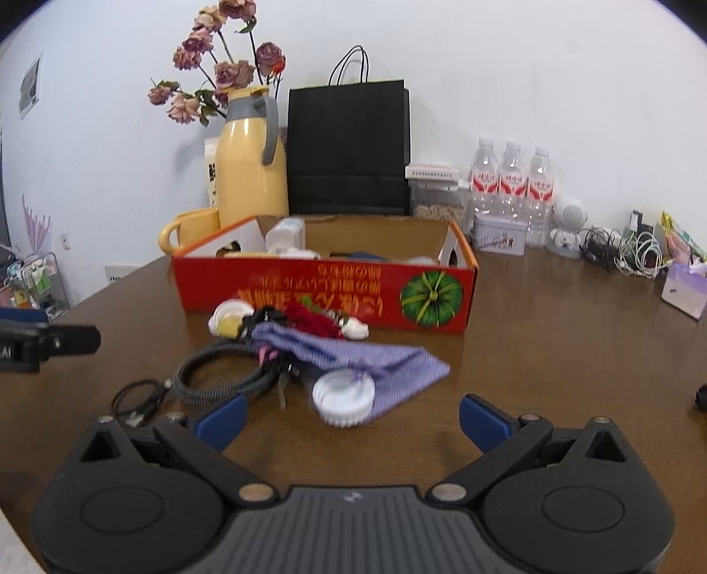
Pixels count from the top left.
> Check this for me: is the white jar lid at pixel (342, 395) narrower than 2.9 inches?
Yes.
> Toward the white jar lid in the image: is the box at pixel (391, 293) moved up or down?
Down.
